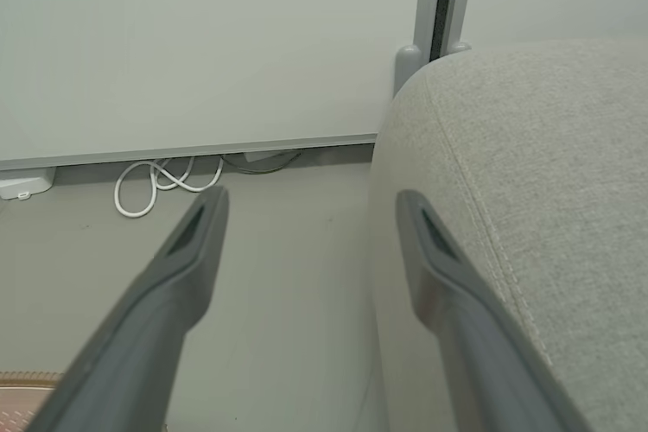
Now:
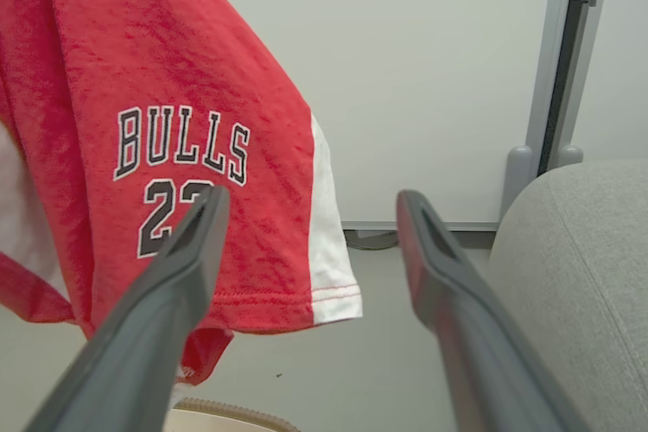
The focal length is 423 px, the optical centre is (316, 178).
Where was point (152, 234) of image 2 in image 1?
out of view
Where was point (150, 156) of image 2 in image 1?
out of view
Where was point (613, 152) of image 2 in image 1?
[503, 49]
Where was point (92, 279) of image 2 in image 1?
out of view
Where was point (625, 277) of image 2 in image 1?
[501, 173]
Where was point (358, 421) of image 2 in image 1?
[241, 360]
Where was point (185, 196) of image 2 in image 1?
out of view
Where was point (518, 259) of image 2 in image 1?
[390, 166]
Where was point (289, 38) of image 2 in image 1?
out of view
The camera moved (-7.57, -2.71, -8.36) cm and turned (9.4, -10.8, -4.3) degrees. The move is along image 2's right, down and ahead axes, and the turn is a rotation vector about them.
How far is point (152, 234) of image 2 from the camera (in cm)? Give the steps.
In image 1: out of view, so can't triangulate
Estimated depth: about 14.8 cm
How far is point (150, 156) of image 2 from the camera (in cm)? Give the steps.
In image 1: out of view, so can't triangulate
Estimated depth: about 14.8 cm
